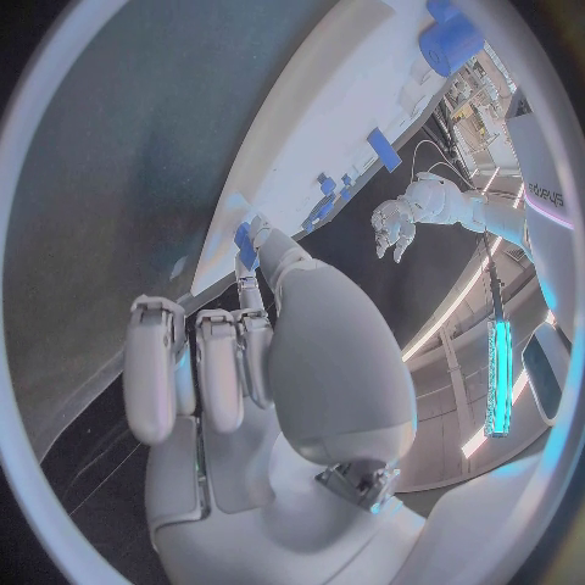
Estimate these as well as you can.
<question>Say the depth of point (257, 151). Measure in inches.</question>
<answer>About 2.7 in.</answer>
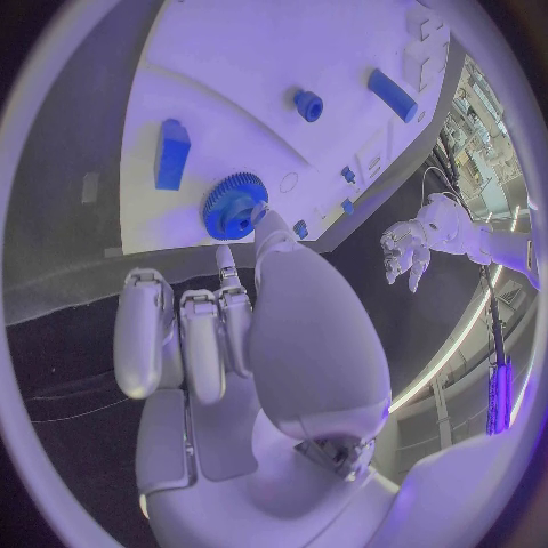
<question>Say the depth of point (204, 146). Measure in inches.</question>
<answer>About 3.1 in.</answer>
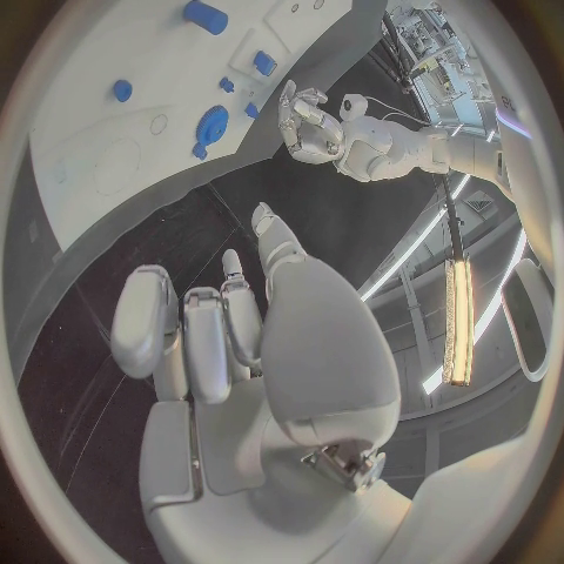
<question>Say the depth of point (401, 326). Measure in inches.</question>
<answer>About 81.4 in.</answer>
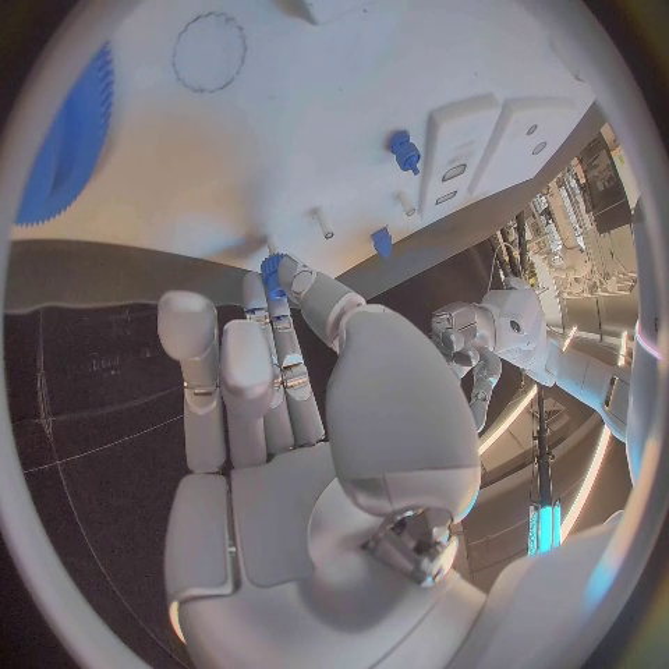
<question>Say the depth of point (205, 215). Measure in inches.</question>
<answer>About 3.2 in.</answer>
